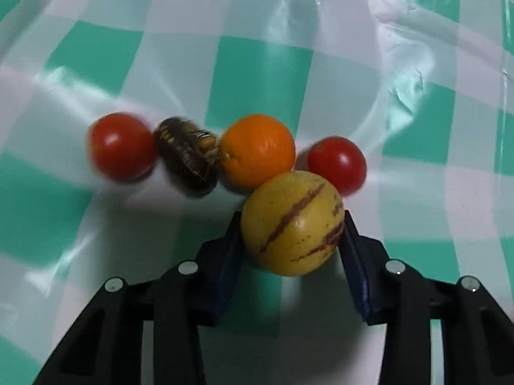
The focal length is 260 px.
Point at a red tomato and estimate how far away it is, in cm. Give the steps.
Position in the image: (335, 157)
Edge pixels: (315, 144), (364, 181)
Span in the image = √((364 - 315)² + (181 - 144)²) = 61 px
Actual span ≈ 3.2 cm
Distance = focal length × actual span / span in the image = 260 × 3.2 / 61 = 13.6 cm
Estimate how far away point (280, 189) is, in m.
0.099
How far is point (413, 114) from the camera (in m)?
0.162
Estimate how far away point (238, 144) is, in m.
0.117
